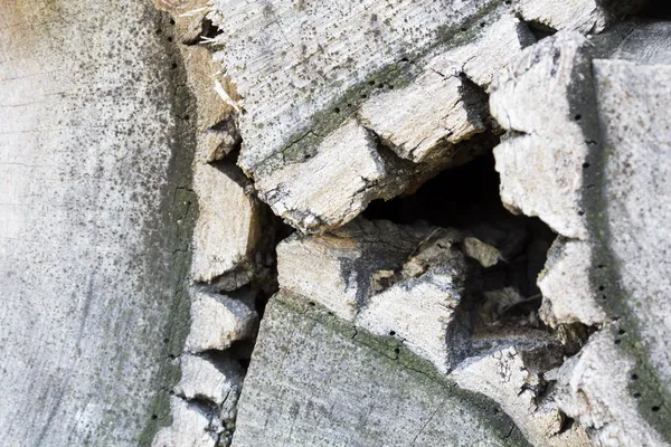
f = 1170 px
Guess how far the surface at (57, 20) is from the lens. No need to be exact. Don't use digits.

three hundred forty-nine millimetres

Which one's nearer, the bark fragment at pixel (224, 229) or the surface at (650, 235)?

the surface at (650, 235)

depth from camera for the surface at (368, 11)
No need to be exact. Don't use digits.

three hundred twenty millimetres

